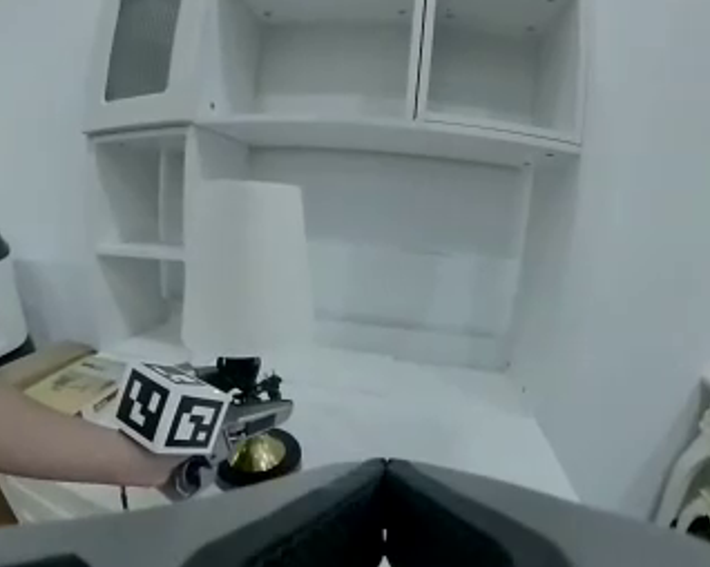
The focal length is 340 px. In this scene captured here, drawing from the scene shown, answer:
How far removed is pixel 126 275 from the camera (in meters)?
0.79

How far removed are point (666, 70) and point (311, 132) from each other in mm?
587

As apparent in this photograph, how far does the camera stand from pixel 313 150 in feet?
2.63

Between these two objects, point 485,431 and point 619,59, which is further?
point 485,431

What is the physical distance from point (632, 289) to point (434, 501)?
1.438 ft

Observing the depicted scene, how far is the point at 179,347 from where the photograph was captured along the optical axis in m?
0.80

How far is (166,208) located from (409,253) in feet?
2.22

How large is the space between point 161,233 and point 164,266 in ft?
0.32

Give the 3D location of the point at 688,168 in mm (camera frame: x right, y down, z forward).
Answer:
(360, -129, 258)

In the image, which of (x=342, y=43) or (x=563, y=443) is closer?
(x=563, y=443)

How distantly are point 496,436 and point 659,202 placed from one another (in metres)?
0.46

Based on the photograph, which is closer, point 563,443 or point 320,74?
point 563,443

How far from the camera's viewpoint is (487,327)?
817mm

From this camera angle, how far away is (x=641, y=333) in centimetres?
33.0

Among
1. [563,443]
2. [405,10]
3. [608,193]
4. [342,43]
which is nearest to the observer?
[608,193]

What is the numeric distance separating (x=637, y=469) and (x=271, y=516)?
0.46m

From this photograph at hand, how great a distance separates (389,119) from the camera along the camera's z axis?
1.734ft

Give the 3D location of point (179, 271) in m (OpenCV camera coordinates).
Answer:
(-0.506, -0.037, 0.924)

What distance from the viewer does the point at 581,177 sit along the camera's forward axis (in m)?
0.49

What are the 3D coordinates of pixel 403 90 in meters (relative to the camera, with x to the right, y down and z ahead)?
(0.107, -0.456, 0.728)

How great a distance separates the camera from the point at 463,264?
2.611ft

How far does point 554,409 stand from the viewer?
52.0cm

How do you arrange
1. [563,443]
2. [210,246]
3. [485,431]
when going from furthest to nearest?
1. [485,431]
2. [563,443]
3. [210,246]
